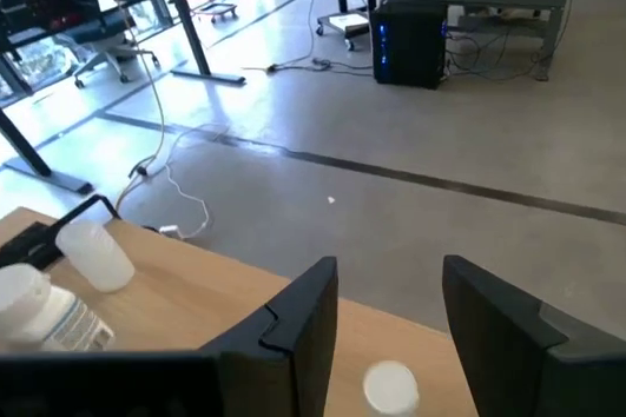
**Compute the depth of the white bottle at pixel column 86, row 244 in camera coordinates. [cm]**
Around 29.2 cm.

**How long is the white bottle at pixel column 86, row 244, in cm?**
It measures roughly 6.6 cm.

